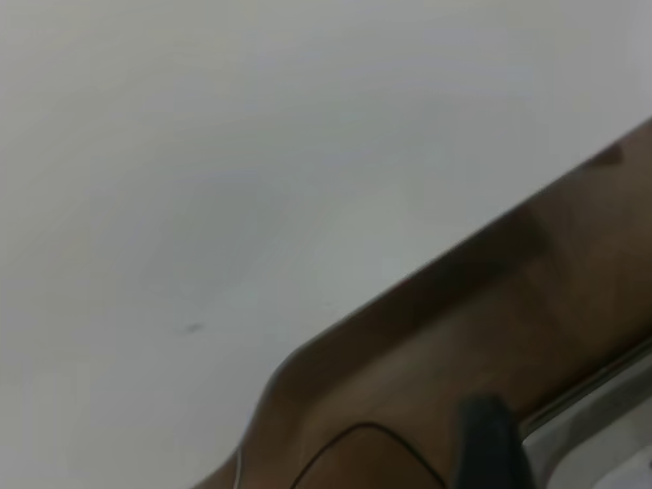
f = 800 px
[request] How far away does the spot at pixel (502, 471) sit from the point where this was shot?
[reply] Roughly 3.9 inches from the viewpoint.
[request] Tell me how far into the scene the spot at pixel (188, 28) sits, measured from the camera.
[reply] About 15.4 inches from the camera.
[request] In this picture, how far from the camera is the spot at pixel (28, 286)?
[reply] 14.6 inches, roughly.
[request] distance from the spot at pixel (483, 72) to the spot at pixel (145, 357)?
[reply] The distance is about 8.0 inches.
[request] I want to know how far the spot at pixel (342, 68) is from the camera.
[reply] 14.9 inches or so.
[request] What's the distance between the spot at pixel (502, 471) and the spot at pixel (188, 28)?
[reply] Roughly 13.1 inches.
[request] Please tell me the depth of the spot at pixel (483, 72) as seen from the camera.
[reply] The camera is 14.6 inches from the spot at pixel (483, 72).
